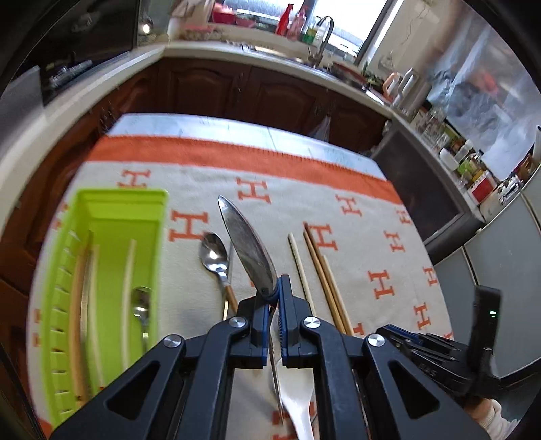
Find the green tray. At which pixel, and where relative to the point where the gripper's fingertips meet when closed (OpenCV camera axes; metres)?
[101,210], offset (-0.194, -0.056, 0.053)

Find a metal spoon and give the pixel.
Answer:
(140, 305)

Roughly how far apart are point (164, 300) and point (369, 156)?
1143 millimetres

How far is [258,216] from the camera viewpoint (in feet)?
0.895

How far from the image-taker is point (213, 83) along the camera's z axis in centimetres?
64.6

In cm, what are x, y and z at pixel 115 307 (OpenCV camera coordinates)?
(-15.0, 7.6, 15.0)

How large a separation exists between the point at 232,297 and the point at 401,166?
3.188 feet

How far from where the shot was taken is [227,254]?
0.228 metres

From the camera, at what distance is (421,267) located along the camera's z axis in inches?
13.08

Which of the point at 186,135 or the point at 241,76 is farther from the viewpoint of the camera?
the point at 241,76

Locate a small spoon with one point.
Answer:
(213, 252)

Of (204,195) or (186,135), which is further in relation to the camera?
(186,135)

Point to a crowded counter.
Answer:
[467,159]

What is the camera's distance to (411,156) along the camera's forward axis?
0.744 meters

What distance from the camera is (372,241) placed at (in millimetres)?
319

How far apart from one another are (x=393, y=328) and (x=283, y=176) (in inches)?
11.10

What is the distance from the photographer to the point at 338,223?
315mm

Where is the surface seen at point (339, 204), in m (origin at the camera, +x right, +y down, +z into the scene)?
(0.122, -0.041, 0.344)

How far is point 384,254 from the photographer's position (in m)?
0.313

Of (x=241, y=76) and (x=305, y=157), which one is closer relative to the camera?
(x=305, y=157)

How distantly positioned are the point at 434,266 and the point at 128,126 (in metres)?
1.064
